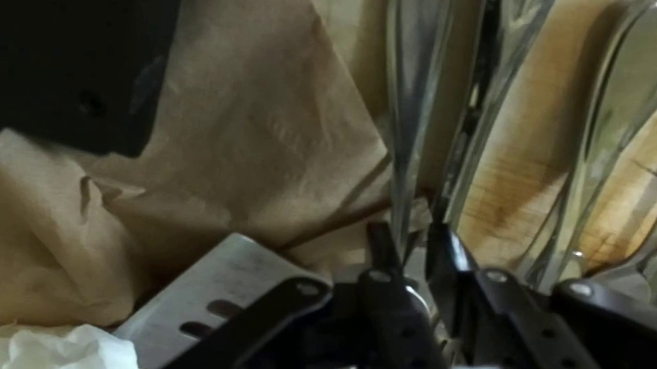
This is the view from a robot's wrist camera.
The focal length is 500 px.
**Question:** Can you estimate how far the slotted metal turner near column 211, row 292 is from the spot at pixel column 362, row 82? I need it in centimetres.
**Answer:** About 9.3 centimetres apart.

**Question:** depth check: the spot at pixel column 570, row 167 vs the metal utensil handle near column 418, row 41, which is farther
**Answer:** The spot at pixel column 570, row 167, it's more distant.

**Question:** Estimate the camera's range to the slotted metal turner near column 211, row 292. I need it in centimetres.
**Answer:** Roughly 18.3 centimetres from the viewpoint.

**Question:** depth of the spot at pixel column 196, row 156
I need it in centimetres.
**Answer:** 16.6 centimetres, roughly.

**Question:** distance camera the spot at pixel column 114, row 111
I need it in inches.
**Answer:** About 4.3 inches.

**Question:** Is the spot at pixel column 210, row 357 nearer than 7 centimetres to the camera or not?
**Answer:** no

